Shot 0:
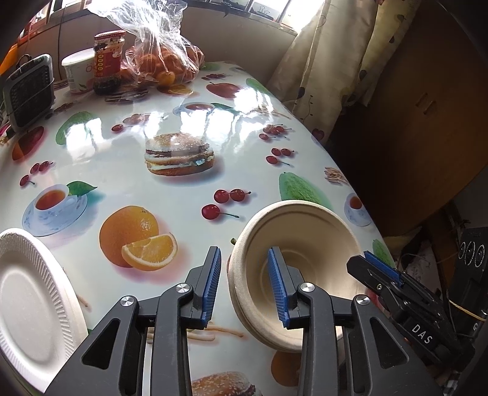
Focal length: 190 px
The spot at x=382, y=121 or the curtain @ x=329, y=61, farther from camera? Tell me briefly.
The spot at x=382, y=121 sits farther back.
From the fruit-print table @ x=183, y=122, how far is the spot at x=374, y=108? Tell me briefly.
approx 0.926 m
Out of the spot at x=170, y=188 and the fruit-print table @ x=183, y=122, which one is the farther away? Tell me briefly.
It's the fruit-print table @ x=183, y=122.
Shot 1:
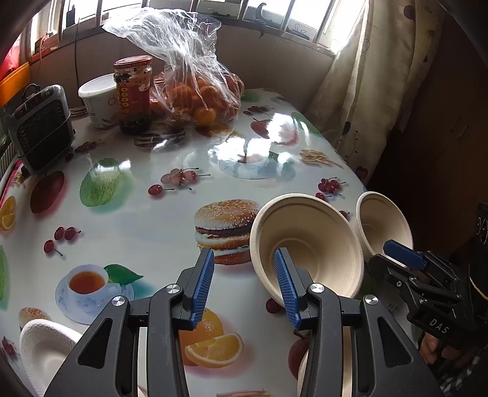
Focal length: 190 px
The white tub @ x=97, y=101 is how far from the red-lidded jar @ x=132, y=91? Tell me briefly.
I'd say 0.084 m.
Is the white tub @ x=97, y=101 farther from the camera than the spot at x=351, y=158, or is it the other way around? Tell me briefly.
The spot at x=351, y=158 lies farther out.
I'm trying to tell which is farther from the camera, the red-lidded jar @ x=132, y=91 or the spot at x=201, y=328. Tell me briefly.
The red-lidded jar @ x=132, y=91, it's more distant.
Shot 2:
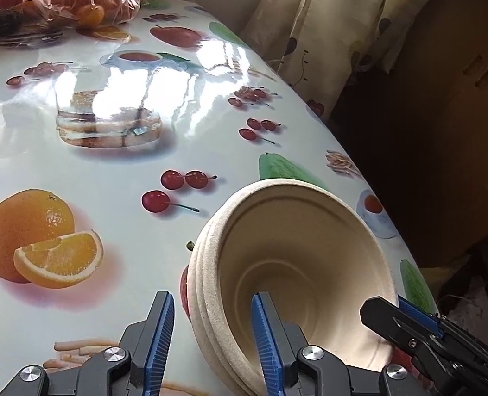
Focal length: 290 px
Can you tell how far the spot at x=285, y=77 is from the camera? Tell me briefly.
Roughly 0.561 m.
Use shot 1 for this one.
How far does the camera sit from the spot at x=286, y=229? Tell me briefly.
0.212 m or so.
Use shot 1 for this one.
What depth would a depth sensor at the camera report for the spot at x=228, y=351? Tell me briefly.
Approximately 0.138 m.
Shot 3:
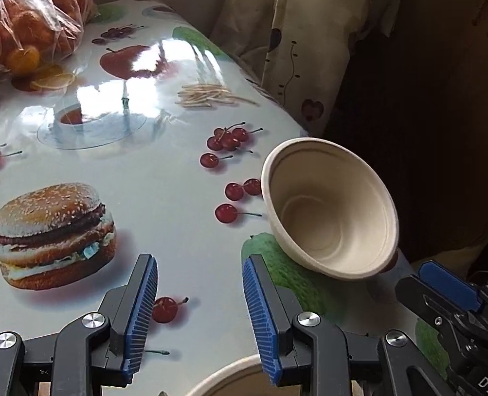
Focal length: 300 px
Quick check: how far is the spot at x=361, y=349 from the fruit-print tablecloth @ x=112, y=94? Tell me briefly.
Roughly 0.316 m.
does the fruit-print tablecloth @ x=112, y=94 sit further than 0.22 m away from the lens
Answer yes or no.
Yes.
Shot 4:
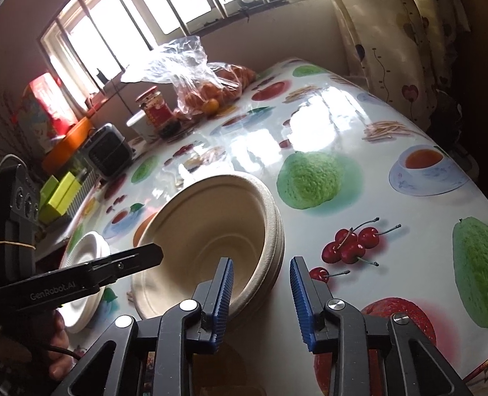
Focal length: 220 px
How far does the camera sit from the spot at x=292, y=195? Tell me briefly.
I'd estimate 0.218 m.
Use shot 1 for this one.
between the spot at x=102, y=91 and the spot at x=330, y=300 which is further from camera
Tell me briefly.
The spot at x=102, y=91 is further.
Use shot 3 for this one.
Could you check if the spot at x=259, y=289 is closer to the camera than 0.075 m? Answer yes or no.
No.
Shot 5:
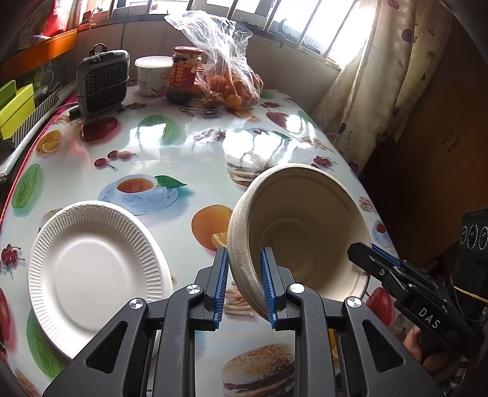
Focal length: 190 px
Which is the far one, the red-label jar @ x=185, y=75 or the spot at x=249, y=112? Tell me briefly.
The spot at x=249, y=112 is the more distant one.
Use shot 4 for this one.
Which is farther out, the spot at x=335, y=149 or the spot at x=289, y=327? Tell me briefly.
Probably the spot at x=335, y=149.
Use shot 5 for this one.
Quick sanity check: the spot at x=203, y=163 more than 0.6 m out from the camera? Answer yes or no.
No.
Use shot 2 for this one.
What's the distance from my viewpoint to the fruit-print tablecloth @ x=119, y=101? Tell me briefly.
Maybe 0.238 m.
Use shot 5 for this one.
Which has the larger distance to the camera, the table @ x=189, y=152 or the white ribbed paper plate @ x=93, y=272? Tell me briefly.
I think the table.
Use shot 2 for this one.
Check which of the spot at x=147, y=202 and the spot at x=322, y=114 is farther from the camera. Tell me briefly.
The spot at x=322, y=114.
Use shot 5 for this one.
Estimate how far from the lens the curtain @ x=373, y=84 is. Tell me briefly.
0.428 m or so.
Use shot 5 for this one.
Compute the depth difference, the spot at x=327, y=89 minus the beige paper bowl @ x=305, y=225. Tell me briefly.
Around 0.509 m deeper.
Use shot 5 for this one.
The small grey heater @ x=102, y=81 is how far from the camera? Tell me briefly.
It's 0.231 m away.
